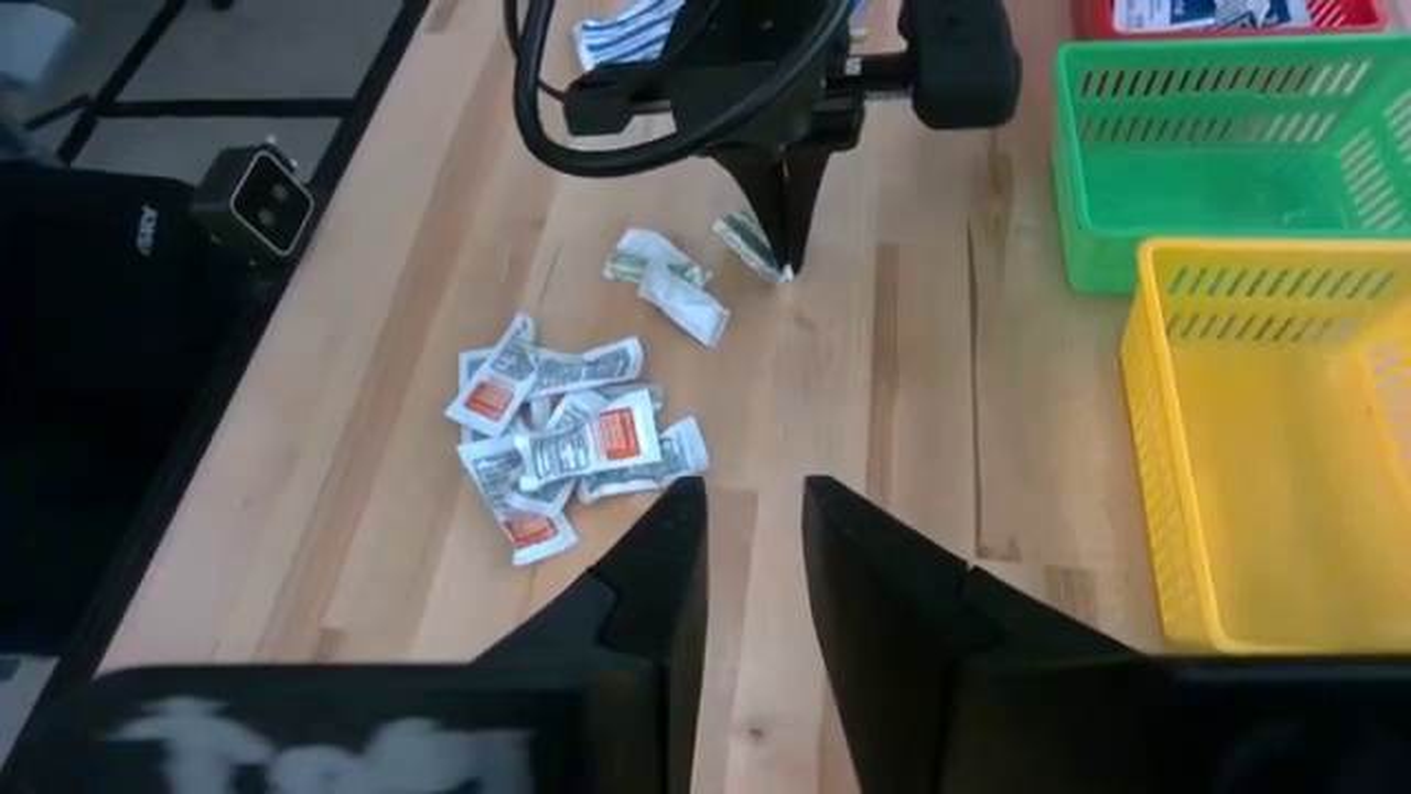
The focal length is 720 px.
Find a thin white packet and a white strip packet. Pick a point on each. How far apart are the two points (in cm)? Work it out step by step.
Thin white packet: at (609, 442), depth ≈ 31.2 cm
White strip packet: at (497, 389), depth ≈ 33.9 cm
Difference in the image plane ≈ 6.1 cm
Depth difference = 33.9 − 31.2 = 2.7 cm
Straight-line distance = √(difference in the image plane² + depth difference²) = √(6.1² + 2.7²) = 6.7 cm
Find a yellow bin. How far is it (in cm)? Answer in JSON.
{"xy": [1266, 340], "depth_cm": 29.8}
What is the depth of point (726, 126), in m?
0.23
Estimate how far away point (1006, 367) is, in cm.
31.7
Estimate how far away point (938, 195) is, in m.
0.37
